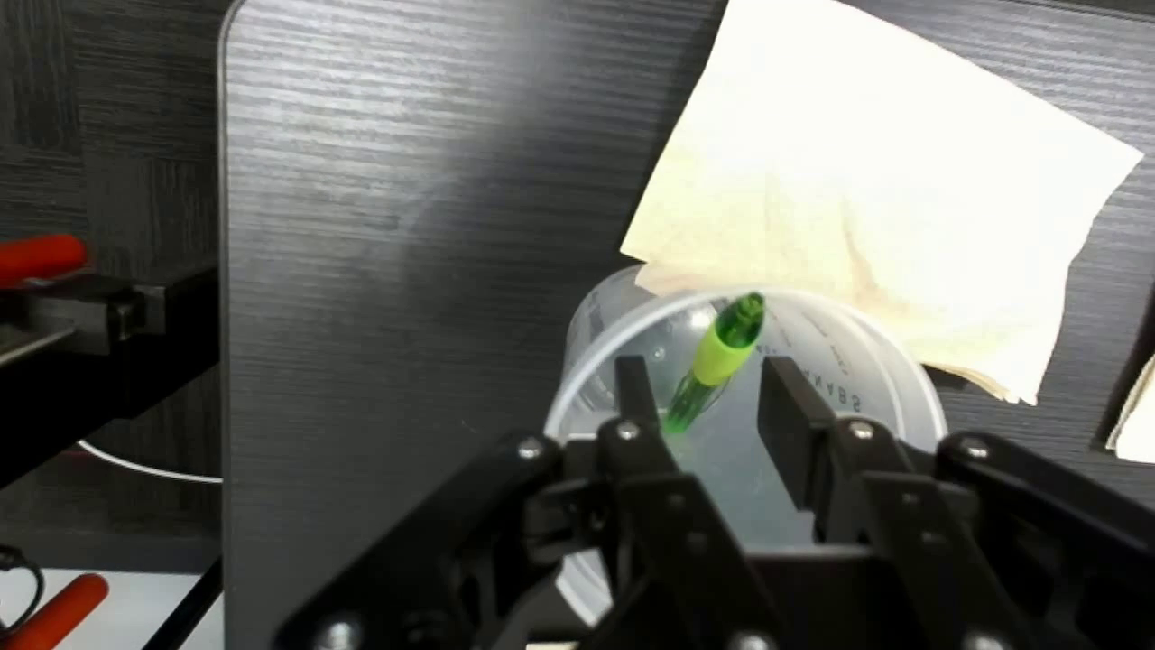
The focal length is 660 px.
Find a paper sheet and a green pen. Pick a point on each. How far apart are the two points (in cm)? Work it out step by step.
Paper sheet: at (876, 181), depth ≈ 23.9 cm
Green pen: at (735, 328), depth ≈ 13.4 cm
Offset across the image ≈ 9.1 cm
Depth offset = 23.9 − 13.4 = 10.5 cm
Distance = √(offset across the image² + depth offset²) = √(9.1² + 10.5²) = 13.9 cm
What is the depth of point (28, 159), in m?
1.012
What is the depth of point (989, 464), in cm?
11.4
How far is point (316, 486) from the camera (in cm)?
25.4
